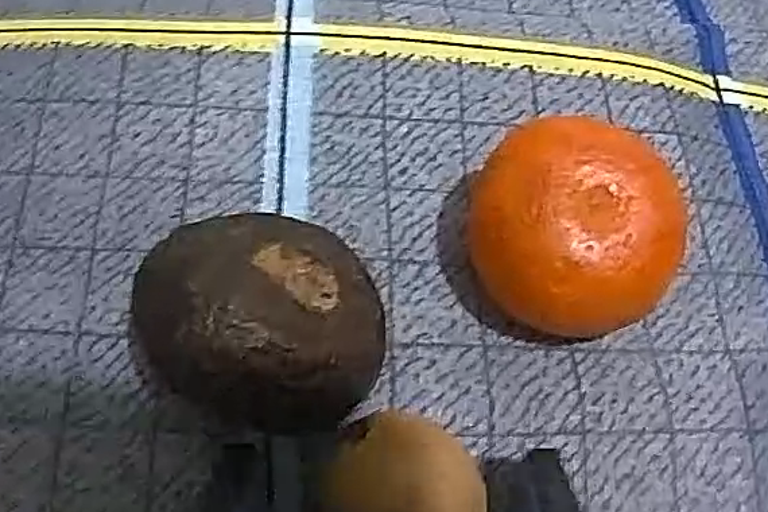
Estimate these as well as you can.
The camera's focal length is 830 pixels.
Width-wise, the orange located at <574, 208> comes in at 4 centimetres.
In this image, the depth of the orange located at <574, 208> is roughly 13 centimetres.
